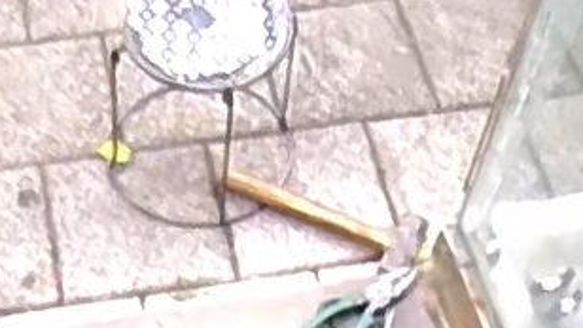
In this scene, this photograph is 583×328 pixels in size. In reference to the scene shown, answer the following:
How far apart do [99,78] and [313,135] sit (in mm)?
350

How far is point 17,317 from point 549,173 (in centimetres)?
82.5

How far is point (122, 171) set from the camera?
5.299 feet

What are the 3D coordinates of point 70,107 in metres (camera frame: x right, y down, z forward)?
(-0.343, -0.089, 1.671)

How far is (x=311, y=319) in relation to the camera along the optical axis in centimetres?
124.1

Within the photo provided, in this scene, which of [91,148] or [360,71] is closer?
[91,148]

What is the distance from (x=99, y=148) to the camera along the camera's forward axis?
1629 mm

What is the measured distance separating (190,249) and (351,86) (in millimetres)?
395

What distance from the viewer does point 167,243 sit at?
1545 mm

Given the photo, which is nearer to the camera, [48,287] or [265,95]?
[48,287]

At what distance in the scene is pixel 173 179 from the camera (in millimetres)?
1621

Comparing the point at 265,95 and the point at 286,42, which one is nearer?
the point at 286,42

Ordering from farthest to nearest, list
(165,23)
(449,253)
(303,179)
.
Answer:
(303,179), (165,23), (449,253)

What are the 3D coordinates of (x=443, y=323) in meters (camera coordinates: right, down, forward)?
(0.130, 0.136, 0.937)

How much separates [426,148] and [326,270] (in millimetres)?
285

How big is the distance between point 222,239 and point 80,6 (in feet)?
1.708

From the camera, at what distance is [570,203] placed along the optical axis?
1022mm

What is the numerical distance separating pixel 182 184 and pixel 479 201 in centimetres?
82.5

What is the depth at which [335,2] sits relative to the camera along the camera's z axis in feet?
6.176

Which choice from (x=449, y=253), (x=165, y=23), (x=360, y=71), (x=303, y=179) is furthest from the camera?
(x=360, y=71)

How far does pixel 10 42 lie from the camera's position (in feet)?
5.856

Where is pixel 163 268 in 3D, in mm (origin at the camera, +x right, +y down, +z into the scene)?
(-180, 147, 1522)

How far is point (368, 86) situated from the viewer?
1736mm
